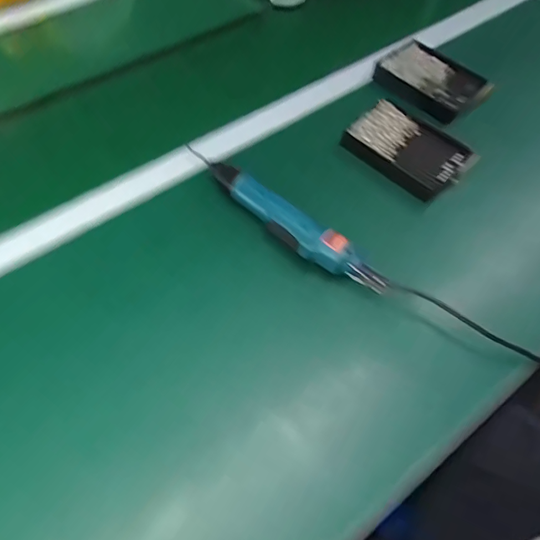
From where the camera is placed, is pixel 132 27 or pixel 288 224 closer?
pixel 288 224

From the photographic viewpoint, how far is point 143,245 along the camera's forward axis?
49.9 cm

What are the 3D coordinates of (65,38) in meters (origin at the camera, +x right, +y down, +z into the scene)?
(-0.414, -0.468, 0.861)

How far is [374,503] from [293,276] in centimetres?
27.6

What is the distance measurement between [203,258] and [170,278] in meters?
0.053

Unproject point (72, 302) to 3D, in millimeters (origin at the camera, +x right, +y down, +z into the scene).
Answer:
(-241, 40, 520)

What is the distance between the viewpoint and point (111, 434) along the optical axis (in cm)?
51.7

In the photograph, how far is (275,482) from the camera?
1.674ft

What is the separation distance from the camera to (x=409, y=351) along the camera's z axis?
0.425 metres

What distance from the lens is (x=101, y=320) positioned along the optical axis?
0.524 m

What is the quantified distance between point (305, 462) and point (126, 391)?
0.767 ft

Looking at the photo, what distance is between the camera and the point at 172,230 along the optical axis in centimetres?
48.3

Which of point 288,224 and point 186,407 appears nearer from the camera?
point 288,224

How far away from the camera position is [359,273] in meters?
0.417

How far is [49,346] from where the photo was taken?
1.694ft

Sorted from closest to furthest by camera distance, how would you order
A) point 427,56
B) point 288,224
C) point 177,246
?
point 288,224, point 177,246, point 427,56

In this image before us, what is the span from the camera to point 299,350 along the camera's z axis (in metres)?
0.480

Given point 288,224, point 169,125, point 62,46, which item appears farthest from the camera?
point 169,125

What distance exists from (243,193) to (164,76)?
0.786 meters

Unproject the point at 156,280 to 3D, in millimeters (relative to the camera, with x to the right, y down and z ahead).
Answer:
(-136, 13, 511)

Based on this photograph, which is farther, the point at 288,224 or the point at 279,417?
the point at 279,417

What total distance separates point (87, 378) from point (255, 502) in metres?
0.252

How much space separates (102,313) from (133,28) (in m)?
0.847
